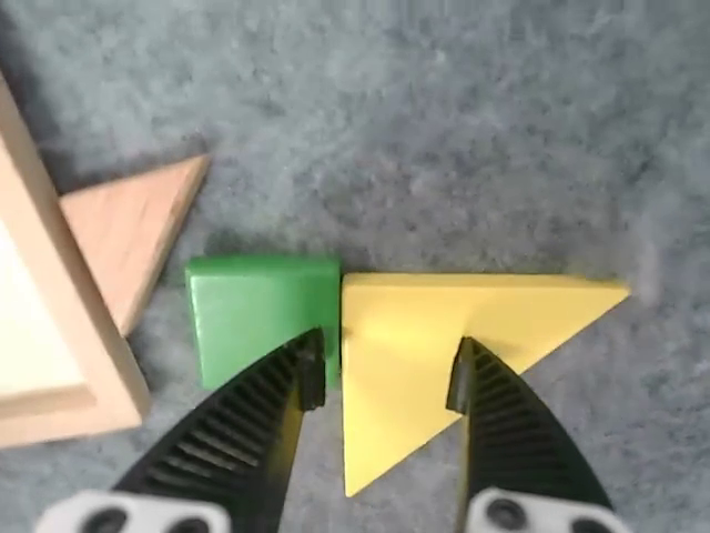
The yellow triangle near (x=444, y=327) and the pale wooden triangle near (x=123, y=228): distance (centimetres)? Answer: 7.7 centimetres
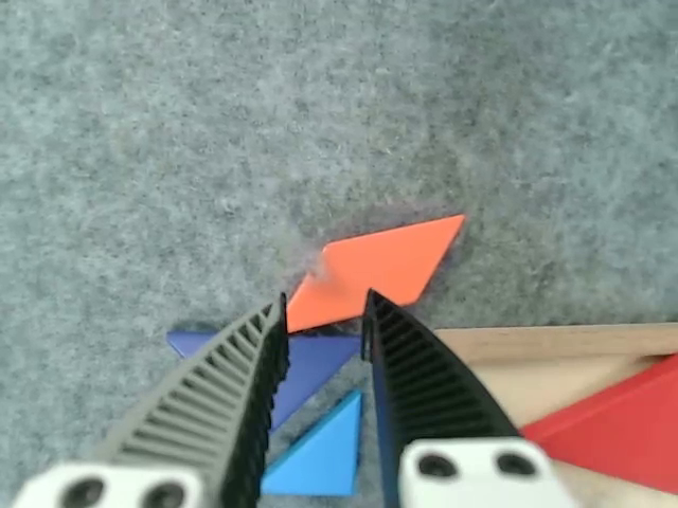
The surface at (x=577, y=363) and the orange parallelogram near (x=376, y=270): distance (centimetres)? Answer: 8.1 centimetres
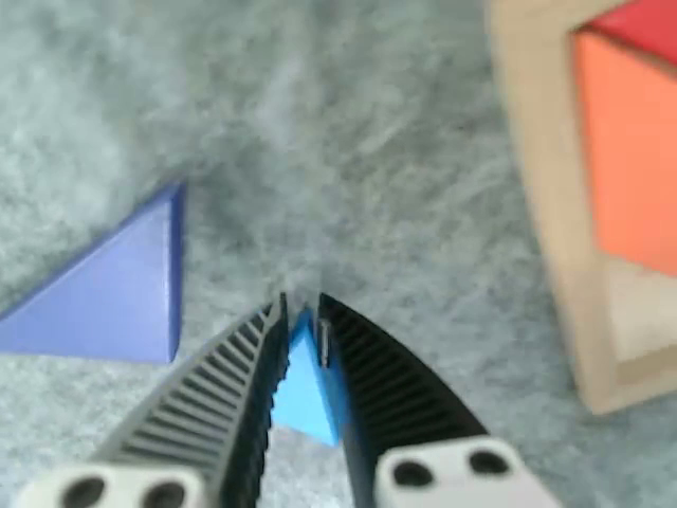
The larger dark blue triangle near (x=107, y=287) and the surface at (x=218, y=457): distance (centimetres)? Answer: 5.3 centimetres
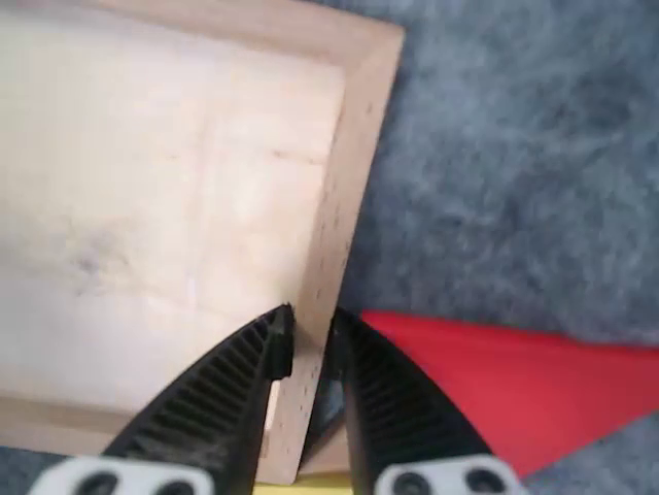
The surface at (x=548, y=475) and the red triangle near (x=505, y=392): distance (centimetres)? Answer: 4.1 centimetres
